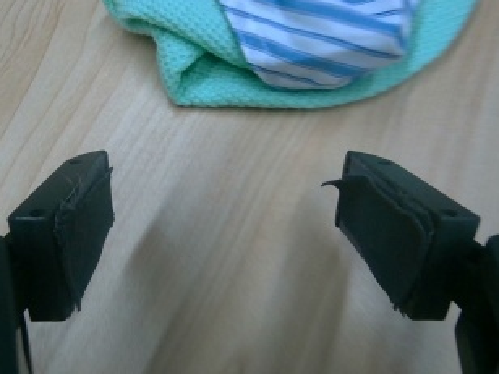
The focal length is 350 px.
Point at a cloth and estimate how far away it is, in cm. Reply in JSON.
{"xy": [311, 41], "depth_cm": 11.7}
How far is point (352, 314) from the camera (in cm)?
10.4
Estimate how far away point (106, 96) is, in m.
0.14
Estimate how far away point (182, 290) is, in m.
0.11
